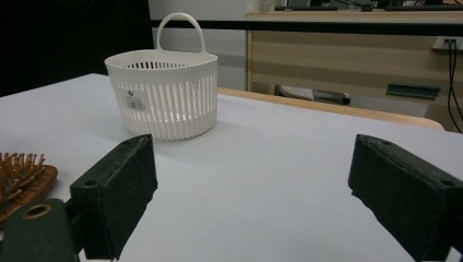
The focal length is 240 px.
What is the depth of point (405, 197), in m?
0.07
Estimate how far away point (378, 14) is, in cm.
110.5
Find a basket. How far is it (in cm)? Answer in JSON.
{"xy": [163, 80], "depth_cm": 27.7}
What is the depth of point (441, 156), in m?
0.28
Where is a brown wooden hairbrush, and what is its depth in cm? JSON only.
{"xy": [27, 177], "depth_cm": 22.6}
